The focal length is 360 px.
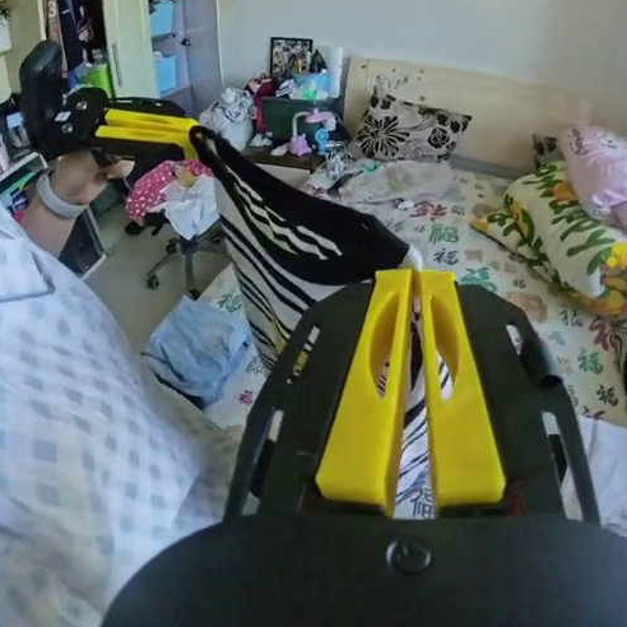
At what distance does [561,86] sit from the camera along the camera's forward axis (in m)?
1.367

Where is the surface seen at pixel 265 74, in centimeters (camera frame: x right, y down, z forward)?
(-42.6, -161.9, 218.6)

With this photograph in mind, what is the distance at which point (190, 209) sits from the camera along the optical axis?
1.602 meters

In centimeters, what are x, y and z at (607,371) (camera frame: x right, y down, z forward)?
(93.1, 21.7, 88.7)

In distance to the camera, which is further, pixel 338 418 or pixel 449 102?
pixel 449 102

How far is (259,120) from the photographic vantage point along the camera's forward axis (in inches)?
82.64

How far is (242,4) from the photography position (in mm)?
1926

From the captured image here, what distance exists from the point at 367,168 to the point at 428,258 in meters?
0.768

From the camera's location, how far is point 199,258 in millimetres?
2077

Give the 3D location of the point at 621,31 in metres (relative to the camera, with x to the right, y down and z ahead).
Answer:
(1.480, -1.480, 0.982)

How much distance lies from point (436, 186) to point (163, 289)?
5.284 ft

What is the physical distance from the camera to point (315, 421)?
0.249ft

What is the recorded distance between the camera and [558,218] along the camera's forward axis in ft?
3.591

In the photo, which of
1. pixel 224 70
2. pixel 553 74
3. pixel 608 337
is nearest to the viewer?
pixel 608 337

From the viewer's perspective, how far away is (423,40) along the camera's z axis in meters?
1.614

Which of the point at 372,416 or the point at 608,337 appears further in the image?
the point at 608,337

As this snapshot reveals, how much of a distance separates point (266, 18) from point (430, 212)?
1.787 meters

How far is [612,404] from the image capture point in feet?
2.646

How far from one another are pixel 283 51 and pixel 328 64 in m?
0.375

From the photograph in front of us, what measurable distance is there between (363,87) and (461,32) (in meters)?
0.685

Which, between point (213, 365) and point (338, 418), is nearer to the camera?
point (338, 418)

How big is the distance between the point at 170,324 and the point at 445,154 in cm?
162.7

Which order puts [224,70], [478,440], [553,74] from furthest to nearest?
1. [224,70]
2. [553,74]
3. [478,440]
